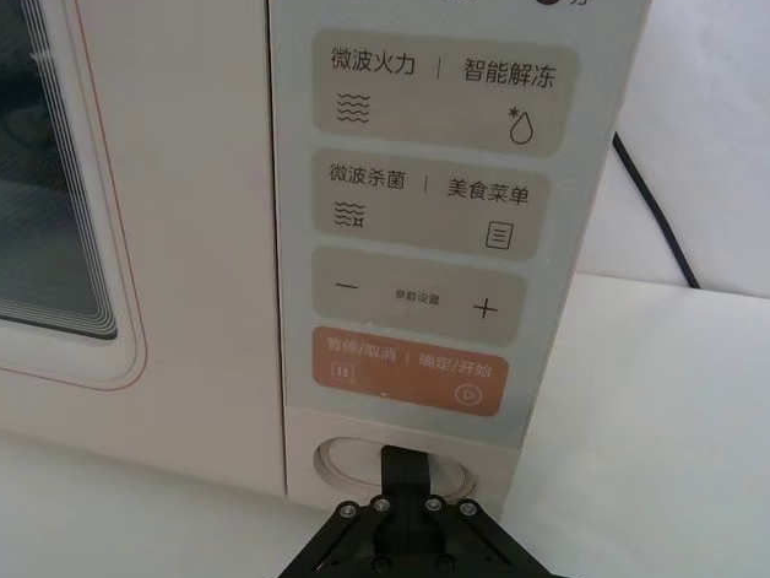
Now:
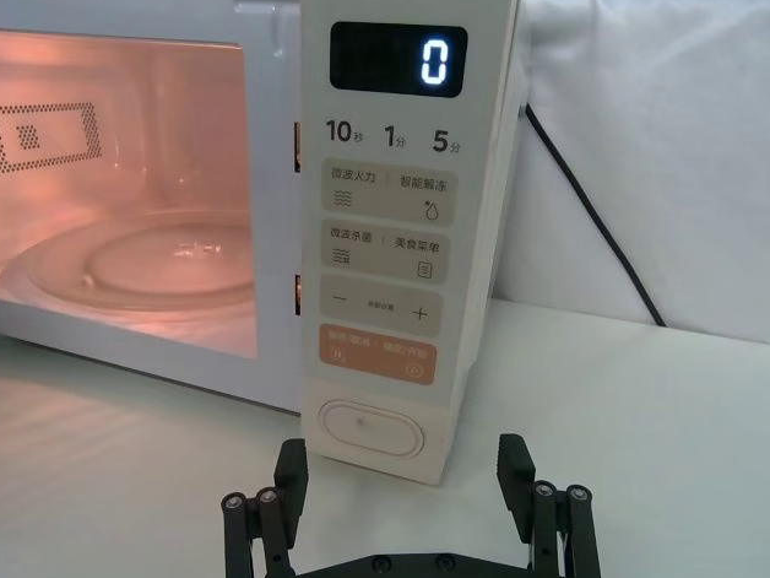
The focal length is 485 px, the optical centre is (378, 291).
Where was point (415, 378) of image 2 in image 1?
[468, 406]
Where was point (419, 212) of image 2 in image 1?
[498, 131]
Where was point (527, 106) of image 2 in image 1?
hidden
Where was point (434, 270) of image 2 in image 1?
[516, 236]
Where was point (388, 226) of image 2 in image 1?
[436, 158]
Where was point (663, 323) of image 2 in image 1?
[697, 284]
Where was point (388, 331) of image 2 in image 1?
[428, 337]
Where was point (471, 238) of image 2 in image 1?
[591, 177]
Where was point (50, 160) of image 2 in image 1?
out of view
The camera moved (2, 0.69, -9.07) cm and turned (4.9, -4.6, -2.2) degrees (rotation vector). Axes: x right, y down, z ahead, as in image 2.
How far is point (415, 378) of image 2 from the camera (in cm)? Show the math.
In image 1: (468, 406)
Lens distortion: small
Without the rotation = (468, 406) rotated by (-4.9, 4.6, 2.2) degrees = (506, 458)
Parallax in x = 506 - 415 = 91 px
Pixels from centre = 506 - 378 = 128 px
Depth = (focal length * move right - pixels from centre * move ahead) / parallax = (485 * 2 - 128 * (-9.07)) / 91 = (970 - (-1160.96)) / 91 = 2130.96 / 91 = 23.4 cm
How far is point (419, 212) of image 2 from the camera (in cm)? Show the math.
In image 1: (498, 131)
Lens distortion: small
Without the rotation = (498, 131) rotated by (-4.9, 4.6, 2.2) degrees = (542, 178)
Parallax in x = 542 - 419 = 123 px
Pixels from centre = 542 - 378 = 164 px
Depth = (focal length * move right - pixels from centre * move ahead) / parallax = (485 * 2 - 164 * (-9.07)) / 123 = (970 - (-1487.48)) / 123 = 2457.48 / 123 = 20.0 cm
